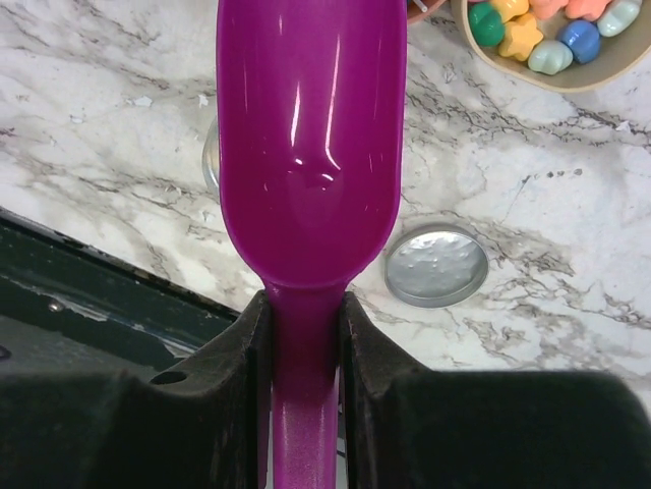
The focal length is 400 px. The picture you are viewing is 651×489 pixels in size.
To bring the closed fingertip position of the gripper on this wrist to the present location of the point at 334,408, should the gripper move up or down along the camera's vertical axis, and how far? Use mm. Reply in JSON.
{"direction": "down", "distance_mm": 34}

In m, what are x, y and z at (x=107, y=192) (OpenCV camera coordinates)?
(-0.177, -0.044, 0.316)

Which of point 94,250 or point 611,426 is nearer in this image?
point 611,426

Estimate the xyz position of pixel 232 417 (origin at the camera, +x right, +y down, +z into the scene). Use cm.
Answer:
(-1.7, 3.0, 7.1)

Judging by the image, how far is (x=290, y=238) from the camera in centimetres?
12.4

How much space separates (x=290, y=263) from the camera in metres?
0.12

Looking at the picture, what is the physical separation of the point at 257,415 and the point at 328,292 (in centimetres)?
4.4

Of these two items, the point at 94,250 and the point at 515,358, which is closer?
the point at 94,250

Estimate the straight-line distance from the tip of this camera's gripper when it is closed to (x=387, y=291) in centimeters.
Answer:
22.4

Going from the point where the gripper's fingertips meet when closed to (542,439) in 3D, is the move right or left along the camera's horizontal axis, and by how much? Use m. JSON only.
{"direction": "right", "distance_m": 0.023}

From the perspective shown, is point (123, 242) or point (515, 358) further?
point (515, 358)

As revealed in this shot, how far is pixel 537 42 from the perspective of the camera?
0.22m

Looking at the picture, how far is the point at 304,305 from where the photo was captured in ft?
0.41

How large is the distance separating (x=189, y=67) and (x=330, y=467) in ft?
0.79

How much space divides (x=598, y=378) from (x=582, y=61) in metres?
0.25

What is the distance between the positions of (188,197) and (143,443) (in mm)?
290

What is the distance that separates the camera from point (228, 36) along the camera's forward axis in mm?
114

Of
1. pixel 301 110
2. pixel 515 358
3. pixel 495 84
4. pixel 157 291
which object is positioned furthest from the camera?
pixel 515 358

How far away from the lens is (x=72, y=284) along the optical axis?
38.3 centimetres

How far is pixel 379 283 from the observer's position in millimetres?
359

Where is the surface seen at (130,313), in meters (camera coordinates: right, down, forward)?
(-0.201, 0.067, 0.403)

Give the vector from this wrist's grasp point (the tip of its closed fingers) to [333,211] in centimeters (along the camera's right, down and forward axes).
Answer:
(0.7, -3.1, -2.5)

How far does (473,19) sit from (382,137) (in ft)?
0.46

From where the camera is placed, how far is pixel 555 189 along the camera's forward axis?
292 mm

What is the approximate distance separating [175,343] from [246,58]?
0.38 meters

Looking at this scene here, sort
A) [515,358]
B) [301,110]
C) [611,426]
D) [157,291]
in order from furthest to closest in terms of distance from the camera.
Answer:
1. [515,358]
2. [157,291]
3. [301,110]
4. [611,426]

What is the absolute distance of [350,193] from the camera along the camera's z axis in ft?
0.41
